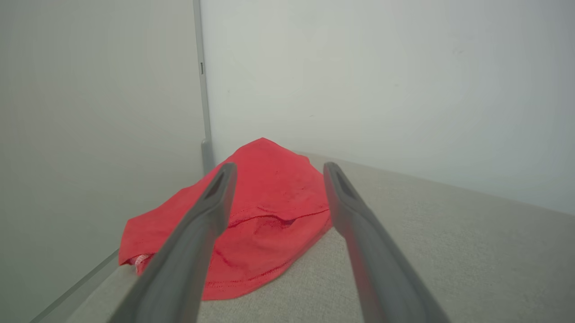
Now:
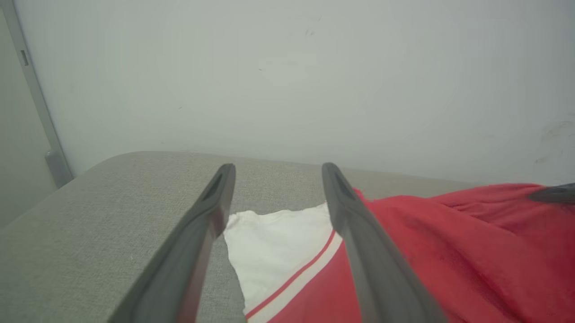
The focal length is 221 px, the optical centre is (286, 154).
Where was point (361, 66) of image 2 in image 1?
[511, 84]
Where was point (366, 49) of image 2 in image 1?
[520, 66]
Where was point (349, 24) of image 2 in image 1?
[502, 40]
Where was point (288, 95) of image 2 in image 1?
[420, 109]
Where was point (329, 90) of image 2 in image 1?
[467, 107]
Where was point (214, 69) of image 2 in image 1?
[349, 82]
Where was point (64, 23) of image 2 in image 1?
[233, 42]
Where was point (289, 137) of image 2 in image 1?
[414, 150]
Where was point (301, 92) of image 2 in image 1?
[435, 107]
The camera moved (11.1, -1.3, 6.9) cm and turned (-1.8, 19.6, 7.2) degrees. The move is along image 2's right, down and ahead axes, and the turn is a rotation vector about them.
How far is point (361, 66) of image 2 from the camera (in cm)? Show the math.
Same point in image 1: (511, 84)
Lens distortion: too large to triangulate
Estimated depth ≈ 51.6 cm
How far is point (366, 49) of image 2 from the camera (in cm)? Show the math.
Same point in image 1: (520, 66)
Lens distortion: too large to triangulate
Estimated depth ≈ 50.0 cm
